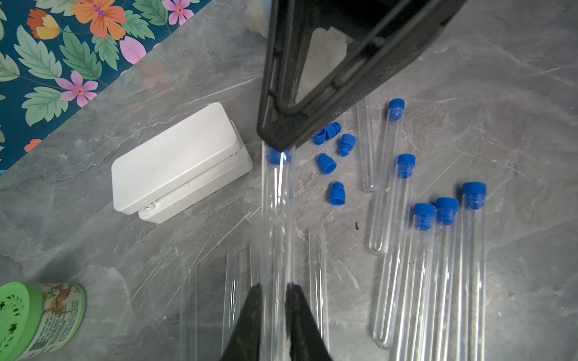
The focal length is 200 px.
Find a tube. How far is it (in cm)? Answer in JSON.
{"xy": [386, 313], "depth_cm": 16.6}
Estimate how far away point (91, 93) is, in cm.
38.9
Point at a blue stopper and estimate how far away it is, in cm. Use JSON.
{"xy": [338, 191], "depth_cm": 19.8}
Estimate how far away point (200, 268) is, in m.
0.21
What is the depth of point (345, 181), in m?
0.21
